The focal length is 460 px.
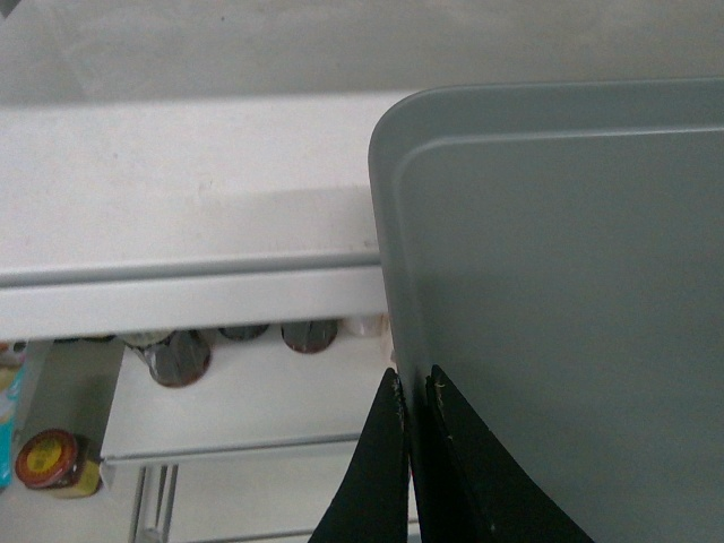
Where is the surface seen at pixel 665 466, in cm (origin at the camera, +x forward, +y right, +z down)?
(9.7, 6.4, 4.1)

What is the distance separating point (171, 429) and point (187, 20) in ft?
1.251

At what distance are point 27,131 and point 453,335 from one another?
0.292 metres

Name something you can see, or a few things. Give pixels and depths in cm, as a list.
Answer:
- shelf (171, 204): 23.5 cm
- tray (566, 284): 12.2 cm

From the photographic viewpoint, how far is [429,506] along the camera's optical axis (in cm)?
8.2

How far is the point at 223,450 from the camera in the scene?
46.0 centimetres

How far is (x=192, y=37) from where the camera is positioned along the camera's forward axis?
34.5 cm

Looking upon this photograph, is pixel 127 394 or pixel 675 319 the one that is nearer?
pixel 675 319

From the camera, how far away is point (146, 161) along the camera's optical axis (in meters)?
0.255

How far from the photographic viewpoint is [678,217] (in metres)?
0.137

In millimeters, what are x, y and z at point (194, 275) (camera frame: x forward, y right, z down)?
(218, -84, -2)

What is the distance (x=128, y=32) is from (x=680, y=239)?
0.394 m

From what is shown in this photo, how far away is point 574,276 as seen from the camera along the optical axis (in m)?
0.124

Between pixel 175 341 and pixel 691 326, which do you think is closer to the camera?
pixel 691 326

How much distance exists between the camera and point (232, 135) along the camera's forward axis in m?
0.271

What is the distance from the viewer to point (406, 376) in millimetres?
96

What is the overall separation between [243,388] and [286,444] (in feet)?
0.256

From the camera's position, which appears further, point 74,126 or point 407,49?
point 407,49
